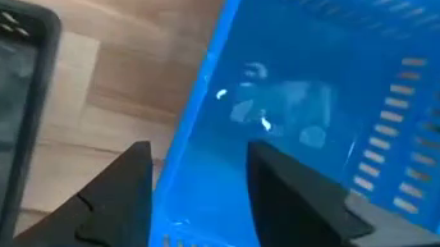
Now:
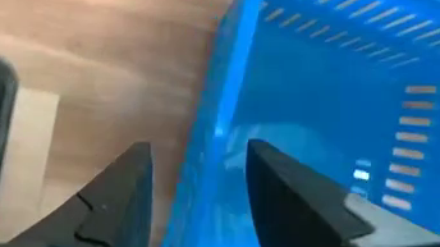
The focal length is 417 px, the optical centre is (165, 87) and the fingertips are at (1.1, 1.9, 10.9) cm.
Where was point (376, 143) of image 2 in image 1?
[368, 103]
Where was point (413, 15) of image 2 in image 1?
out of view
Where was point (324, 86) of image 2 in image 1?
[325, 50]
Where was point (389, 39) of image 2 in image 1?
[381, 14]
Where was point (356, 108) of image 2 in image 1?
[353, 72]
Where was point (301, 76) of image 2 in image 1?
[304, 40]
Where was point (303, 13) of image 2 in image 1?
out of view
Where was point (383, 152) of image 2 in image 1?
[372, 112]
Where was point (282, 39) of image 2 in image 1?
[286, 9]
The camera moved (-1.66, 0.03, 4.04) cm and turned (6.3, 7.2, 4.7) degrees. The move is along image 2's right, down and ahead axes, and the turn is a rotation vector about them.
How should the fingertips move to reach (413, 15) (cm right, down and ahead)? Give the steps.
Same point in image 1: out of view, so can't triangulate
Estimated depth ≈ 13.9 cm
Right of the camera = (x − centre x) × depth / focal length = (413 − 165) × 13.9 / 417 = 8.3 cm
Down from the camera = (y − centre y) × depth / focal length = (15 − 87) × 13.9 / 417 = -2.4 cm
Offset = (right, down, depth) − fingertips = (8.3, -2.4, 13.9) − (1.1, 1.9, 10.9) = (7.2, -4.3, 3.0) cm
Between the fingers? no
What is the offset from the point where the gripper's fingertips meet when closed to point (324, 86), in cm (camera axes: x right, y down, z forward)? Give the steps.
Same point in image 1: (325, 50)
Lens distortion: small
Corrected for the turn = (325, 50) rotated by (-6.3, -7.2, -4.7) degrees = (265, 86)
Shift in x = 265 − 324 = -59 px
Pixels from centre = 265 − 165 = 100 px
Depth = (focal length × move right − pixels from centre × move ahead) / shift = (417 × (-1.66) − 100 × 4.04) / (-59) = (-692.22 − 404) / (-59) = -1096.22 / (-59) = 18.6 cm
Right of the camera = (x − centre x) × depth / focal length = (324 − 165) × 18.6 / 417 = 7.1 cm
Down from the camera = (y − centre y) × depth / focal length = (86 − 87) × 18.6 / 417 = 0.0 cm
Offset = (right, down, depth) − fingertips = (7.1, 0.0, 18.6) − (1.1, 1.9, 10.9) = (6.0, -1.9, 7.7) cm
Between the fingers? no
